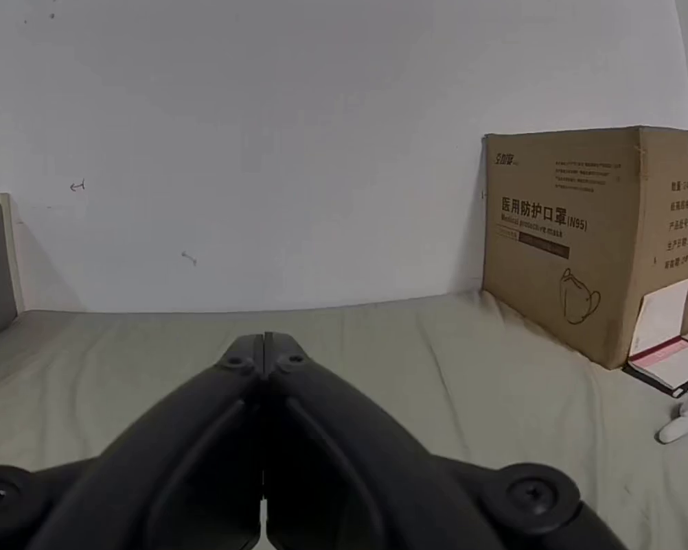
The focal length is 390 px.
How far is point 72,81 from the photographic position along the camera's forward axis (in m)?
0.832

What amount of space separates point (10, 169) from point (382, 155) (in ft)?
3.803

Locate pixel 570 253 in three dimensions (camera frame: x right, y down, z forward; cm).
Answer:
(55.0, -2.2, 86.4)

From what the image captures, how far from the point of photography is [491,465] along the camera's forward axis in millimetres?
537

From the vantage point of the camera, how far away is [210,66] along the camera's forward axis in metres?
0.920

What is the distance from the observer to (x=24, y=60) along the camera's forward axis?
766mm

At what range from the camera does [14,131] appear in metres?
0.827

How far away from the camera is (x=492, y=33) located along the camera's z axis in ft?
3.508

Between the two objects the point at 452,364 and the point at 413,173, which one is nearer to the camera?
the point at 452,364

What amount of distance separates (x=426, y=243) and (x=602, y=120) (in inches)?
34.70

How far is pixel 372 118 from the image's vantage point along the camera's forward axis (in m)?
1.068

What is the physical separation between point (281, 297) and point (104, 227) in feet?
1.861

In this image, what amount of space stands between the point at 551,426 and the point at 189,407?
697 mm

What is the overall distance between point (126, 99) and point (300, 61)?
51.7 cm

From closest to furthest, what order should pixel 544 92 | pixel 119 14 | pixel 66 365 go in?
pixel 66 365
pixel 119 14
pixel 544 92

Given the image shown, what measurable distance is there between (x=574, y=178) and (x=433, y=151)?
45.4 cm

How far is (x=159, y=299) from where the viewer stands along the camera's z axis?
1.082m

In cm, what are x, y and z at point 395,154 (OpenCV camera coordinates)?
(16.0, -34.7, 111.4)

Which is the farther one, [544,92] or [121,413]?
[544,92]

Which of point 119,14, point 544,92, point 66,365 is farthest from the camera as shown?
point 544,92

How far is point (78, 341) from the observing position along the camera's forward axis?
33.43 inches

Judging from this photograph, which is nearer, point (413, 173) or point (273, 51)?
point (273, 51)

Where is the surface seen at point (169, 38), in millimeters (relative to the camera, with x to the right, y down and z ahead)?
(-476, -652, 866)
